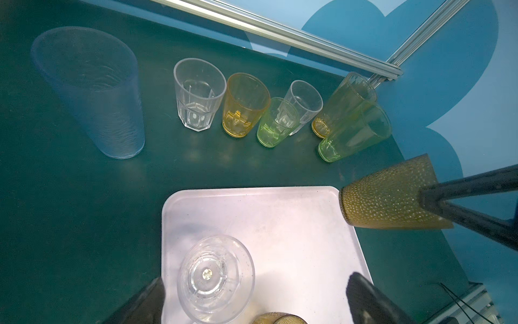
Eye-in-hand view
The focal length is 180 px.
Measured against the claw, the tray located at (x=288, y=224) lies right.
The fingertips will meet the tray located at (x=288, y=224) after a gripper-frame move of 6.7 cm to the right, 14.6 cm down and 21.4 cm forward.
